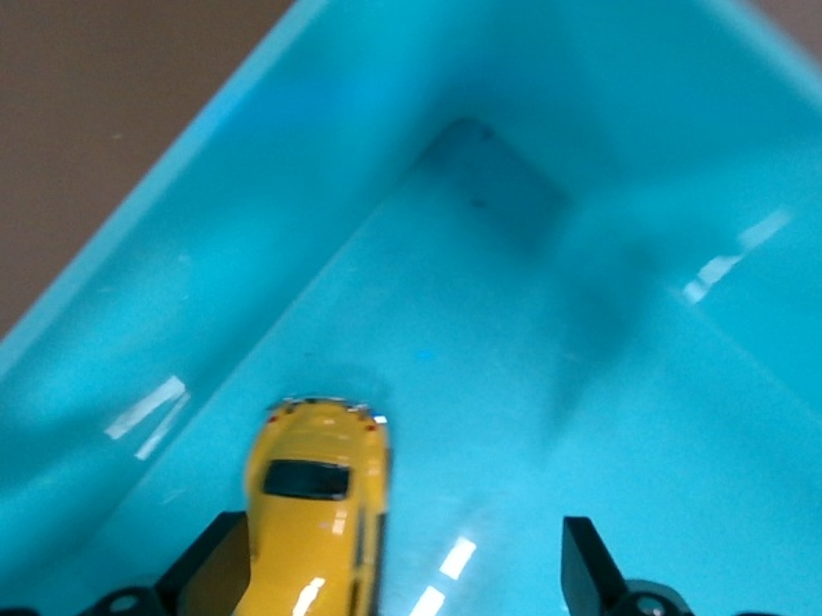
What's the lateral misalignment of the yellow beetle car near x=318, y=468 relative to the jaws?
Centering the tool tip on the yellow beetle car near x=318, y=468 calls for a sideways translation of 28 mm to the left.
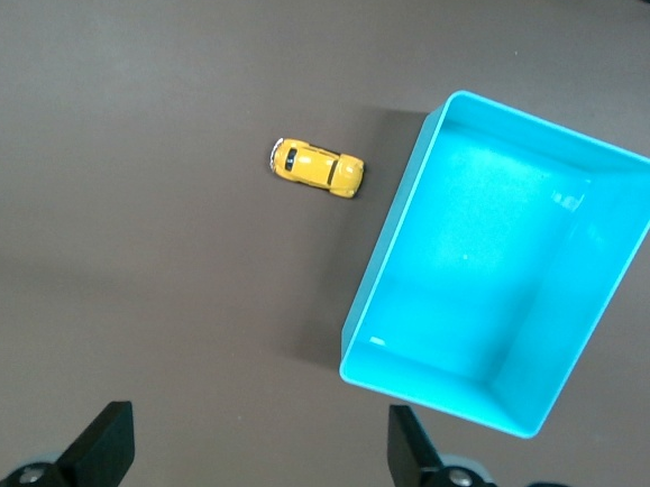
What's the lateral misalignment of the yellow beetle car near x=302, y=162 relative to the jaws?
Centering the tool tip on the yellow beetle car near x=302, y=162 calls for a sideways translation of 24 mm to the right.
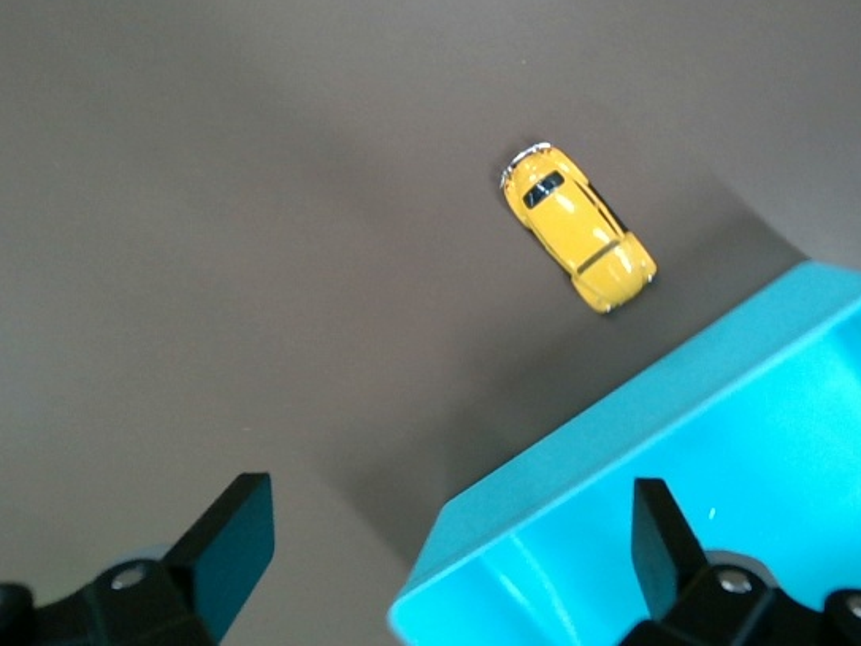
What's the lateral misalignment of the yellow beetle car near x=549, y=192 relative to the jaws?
Centering the tool tip on the yellow beetle car near x=549, y=192 calls for a sideways translation of 42 mm to the right.
